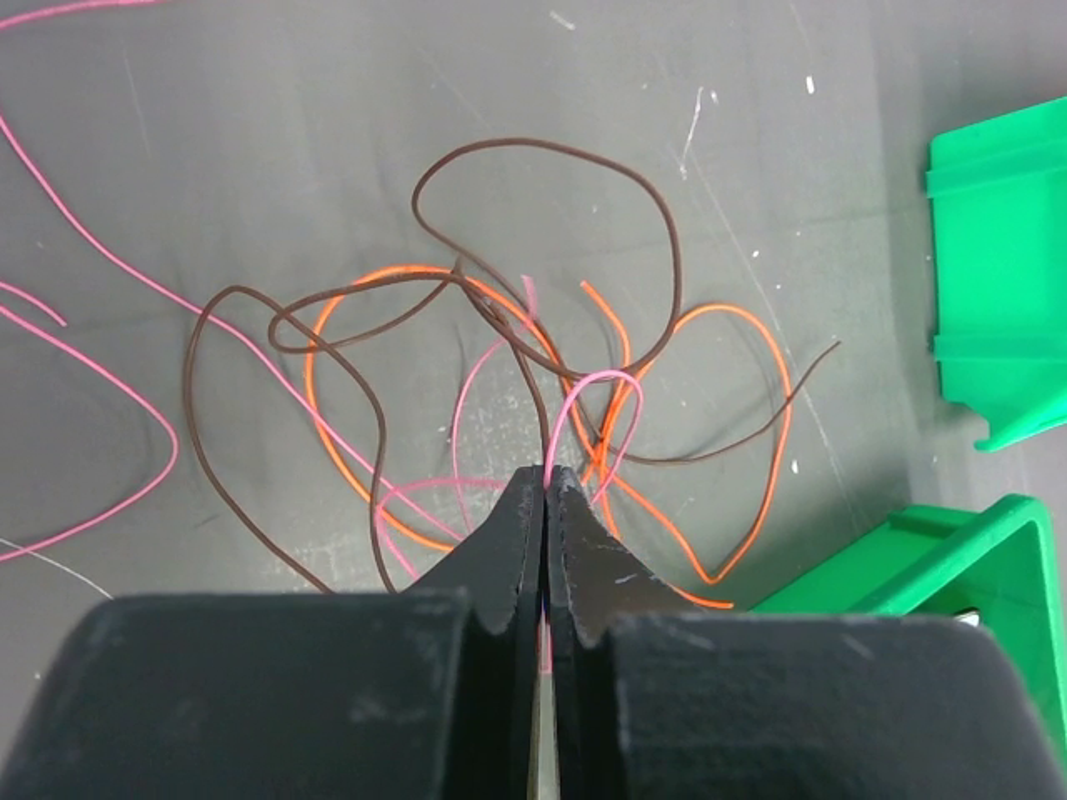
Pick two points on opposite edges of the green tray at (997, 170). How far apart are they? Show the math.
Real size ~ 16.8 cm
Edge pixels: (996, 119), (996, 449)
Size in the image = 449 - 119 = 330 px
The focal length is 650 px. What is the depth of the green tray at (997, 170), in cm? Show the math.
Depth = focal length * real size / size in the image = 650 * 16.8 / 330 = 33.1 cm
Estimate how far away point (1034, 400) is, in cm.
32.3
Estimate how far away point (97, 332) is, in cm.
19.2
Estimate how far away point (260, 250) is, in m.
0.210
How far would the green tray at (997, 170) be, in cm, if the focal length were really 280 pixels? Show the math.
Depth = focal length * real size / size in the image = 280 * 16.8 / 330 = 14.3 cm
